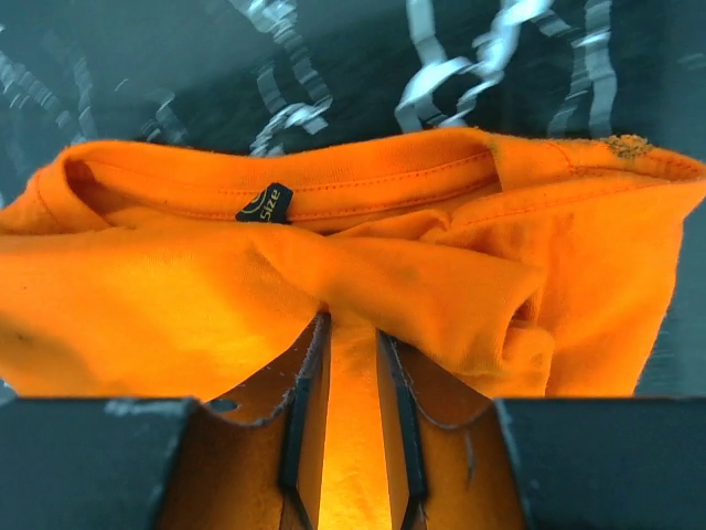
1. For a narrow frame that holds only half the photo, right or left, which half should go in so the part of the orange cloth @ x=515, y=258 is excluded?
left
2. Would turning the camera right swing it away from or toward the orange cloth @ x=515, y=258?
toward
